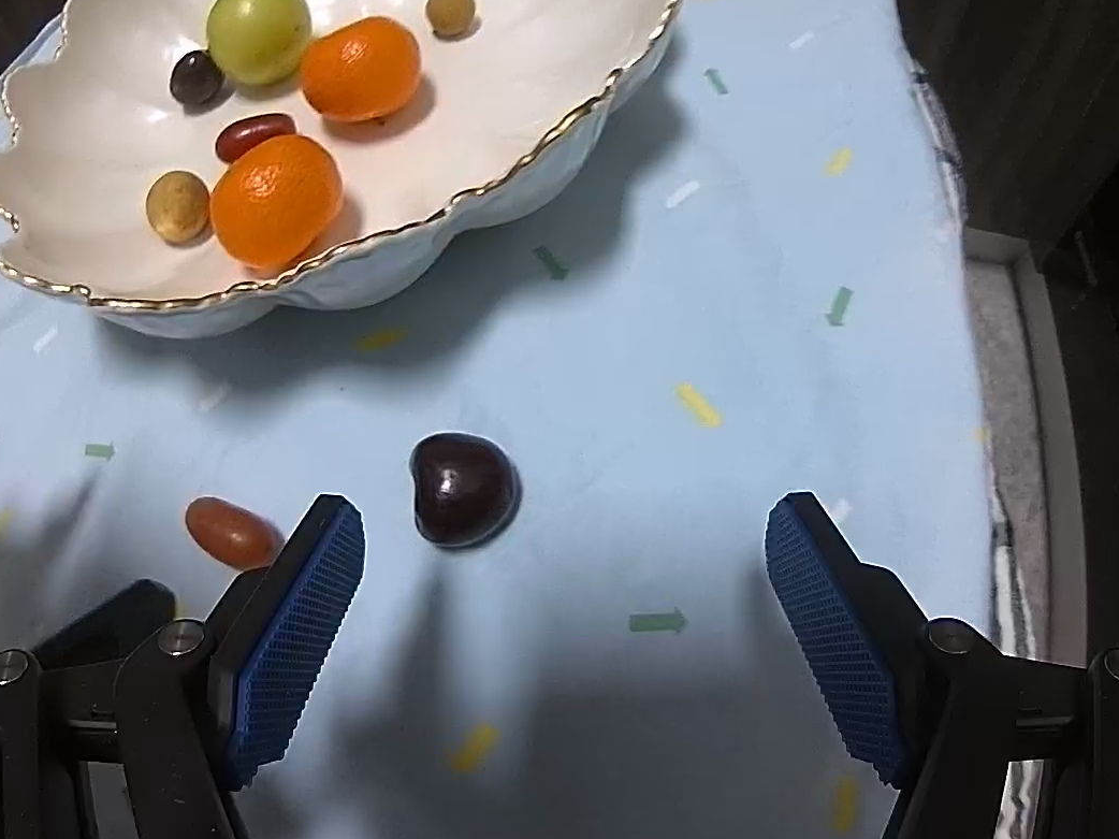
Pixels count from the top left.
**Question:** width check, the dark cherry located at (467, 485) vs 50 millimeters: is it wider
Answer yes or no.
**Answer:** no

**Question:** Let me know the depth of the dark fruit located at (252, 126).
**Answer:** That's 23.0 centimeters.

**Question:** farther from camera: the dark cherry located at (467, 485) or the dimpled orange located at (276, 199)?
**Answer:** The dimpled orange is further.

